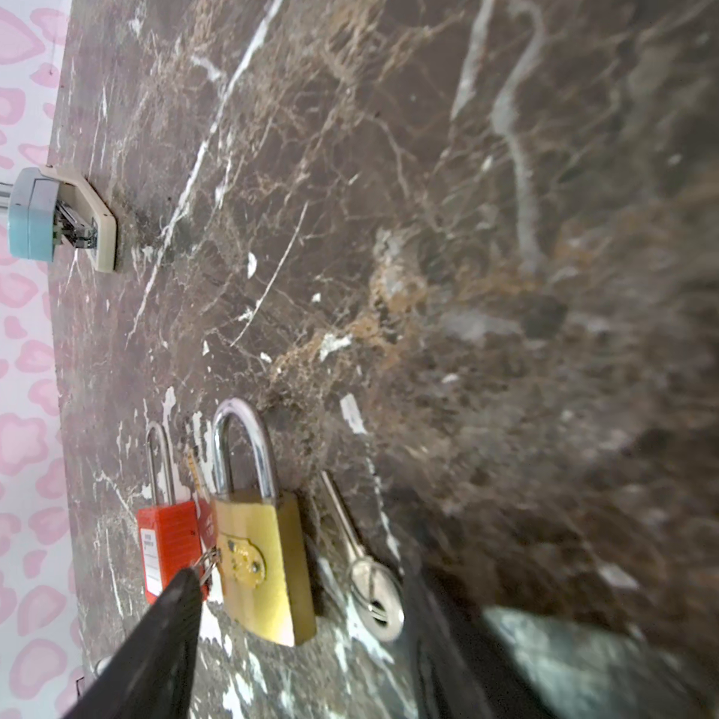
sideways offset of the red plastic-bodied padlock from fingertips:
6 centimetres to the left
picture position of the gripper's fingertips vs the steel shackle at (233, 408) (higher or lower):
lower
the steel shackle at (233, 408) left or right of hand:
left
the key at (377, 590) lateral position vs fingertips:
2 centimetres to the right
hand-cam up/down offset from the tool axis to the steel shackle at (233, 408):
1 centimetre up
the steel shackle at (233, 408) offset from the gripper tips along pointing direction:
6 centimetres
